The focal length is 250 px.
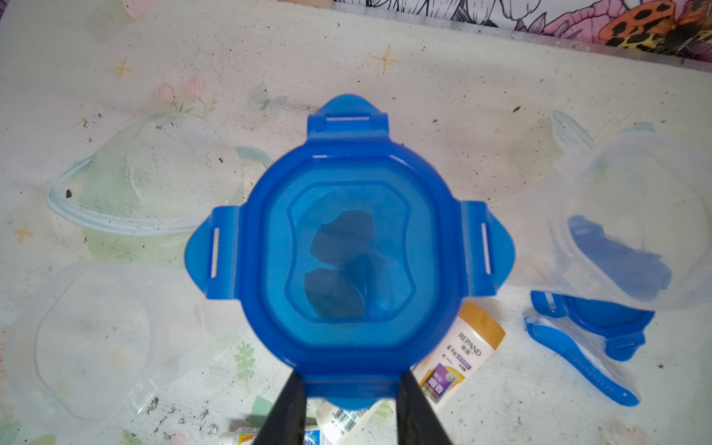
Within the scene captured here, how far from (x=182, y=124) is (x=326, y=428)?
1.127 ft

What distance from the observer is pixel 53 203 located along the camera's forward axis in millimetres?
294

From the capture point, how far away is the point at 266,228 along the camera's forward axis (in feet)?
0.314

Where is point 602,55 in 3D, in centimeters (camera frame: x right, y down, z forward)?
(28.3, -18.5, 27.9)

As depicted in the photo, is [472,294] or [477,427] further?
[477,427]

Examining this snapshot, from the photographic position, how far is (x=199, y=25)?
1.036 ft

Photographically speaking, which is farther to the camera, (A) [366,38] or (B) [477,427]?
(A) [366,38]

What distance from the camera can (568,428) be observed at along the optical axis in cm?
23.3

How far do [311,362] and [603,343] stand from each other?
12.00 inches

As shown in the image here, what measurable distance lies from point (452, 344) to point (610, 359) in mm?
158

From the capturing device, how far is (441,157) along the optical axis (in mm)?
275

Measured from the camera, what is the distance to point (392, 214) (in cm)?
9.4

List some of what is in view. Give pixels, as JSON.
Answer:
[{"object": "blue lid", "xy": [349, 247]}]

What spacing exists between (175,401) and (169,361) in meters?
0.038

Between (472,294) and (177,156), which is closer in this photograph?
(472,294)

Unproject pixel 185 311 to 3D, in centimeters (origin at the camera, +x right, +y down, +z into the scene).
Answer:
(-17.6, 7.9, 26.8)

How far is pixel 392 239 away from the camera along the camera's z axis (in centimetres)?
9.2

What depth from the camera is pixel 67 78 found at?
1.037 feet
